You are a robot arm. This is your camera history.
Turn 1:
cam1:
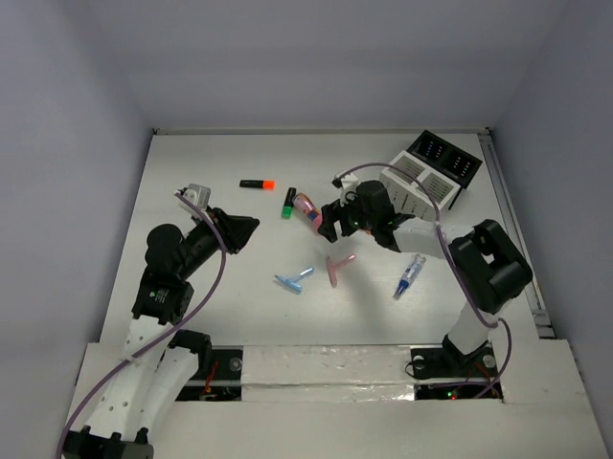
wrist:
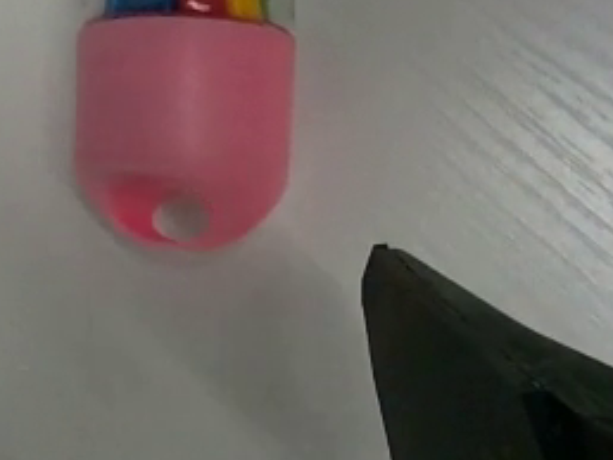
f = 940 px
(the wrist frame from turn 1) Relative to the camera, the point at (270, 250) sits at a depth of one hundred ninety-six millimetres.
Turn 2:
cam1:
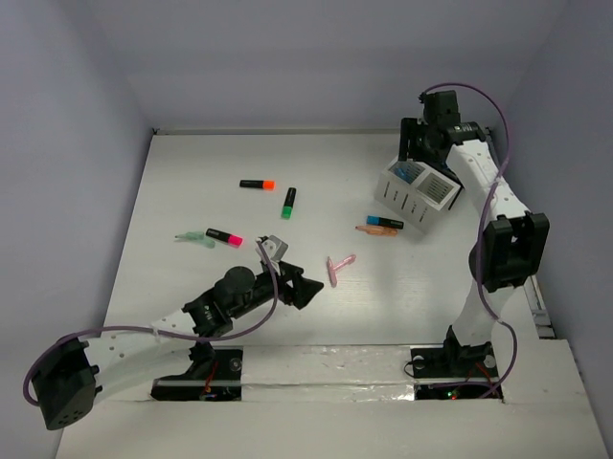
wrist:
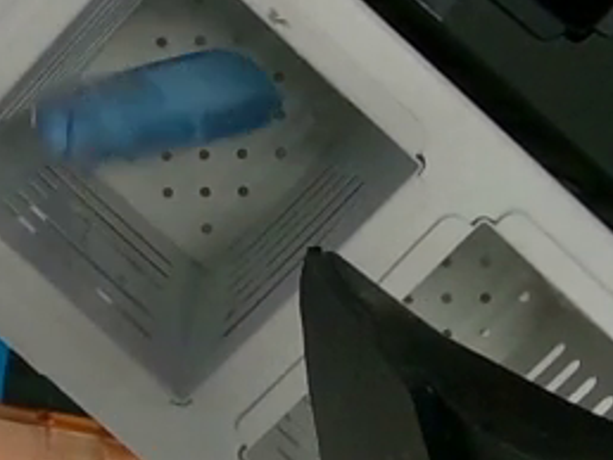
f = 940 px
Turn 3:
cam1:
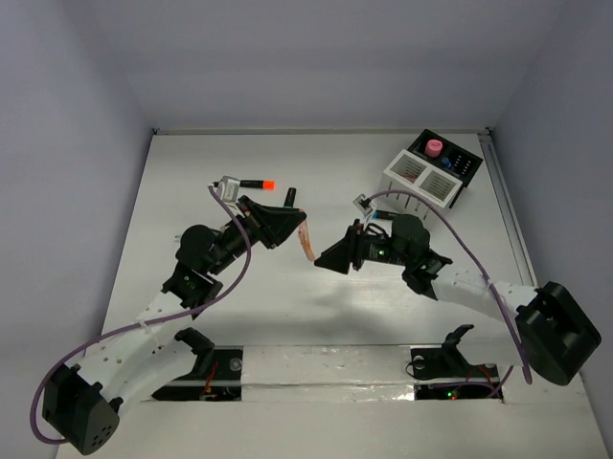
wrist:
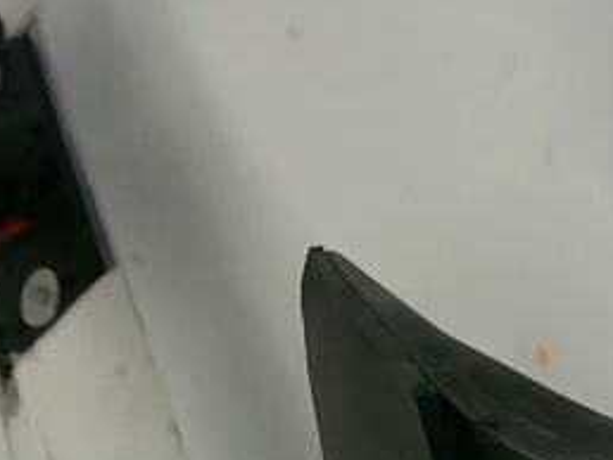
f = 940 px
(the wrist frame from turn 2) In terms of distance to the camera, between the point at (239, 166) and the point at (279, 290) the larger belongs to the point at (239, 166).
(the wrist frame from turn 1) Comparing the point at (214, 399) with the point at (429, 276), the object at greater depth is the point at (214, 399).
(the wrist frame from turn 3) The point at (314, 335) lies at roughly one hundred forty-five millimetres from the camera.
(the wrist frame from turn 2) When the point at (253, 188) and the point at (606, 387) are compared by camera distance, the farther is the point at (253, 188).
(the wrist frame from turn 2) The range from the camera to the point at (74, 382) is two hundred nine millimetres.
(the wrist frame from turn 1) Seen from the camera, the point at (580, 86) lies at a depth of one hundred ninety-two millimetres.
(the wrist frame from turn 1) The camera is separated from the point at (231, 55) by one hundred sixty millimetres.
